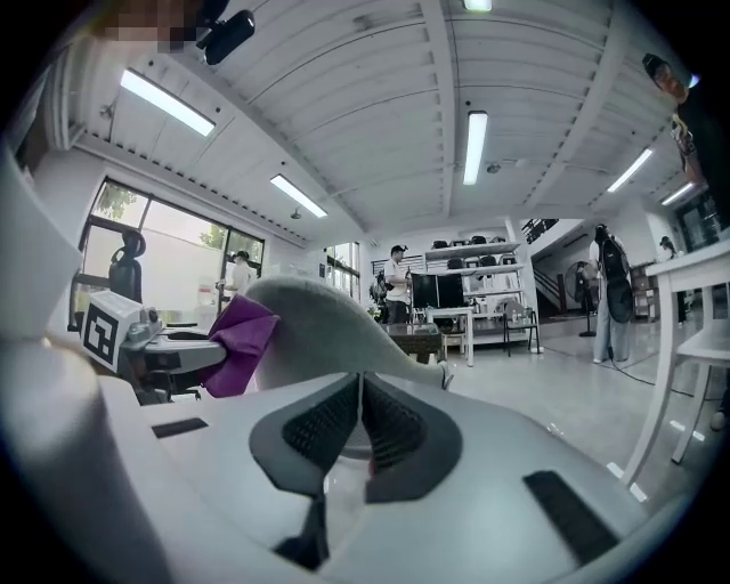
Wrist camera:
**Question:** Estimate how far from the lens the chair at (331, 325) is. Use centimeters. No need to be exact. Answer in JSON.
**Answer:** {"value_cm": 21}

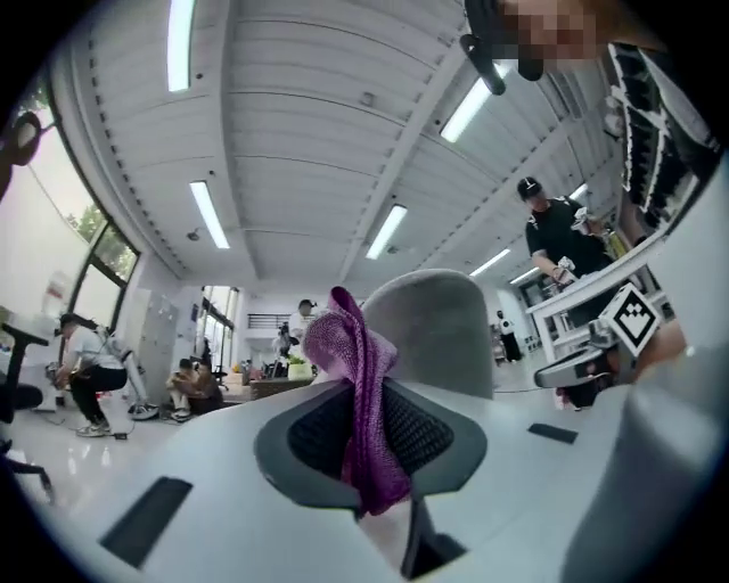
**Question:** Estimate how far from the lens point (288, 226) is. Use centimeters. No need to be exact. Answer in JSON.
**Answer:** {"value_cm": 259}

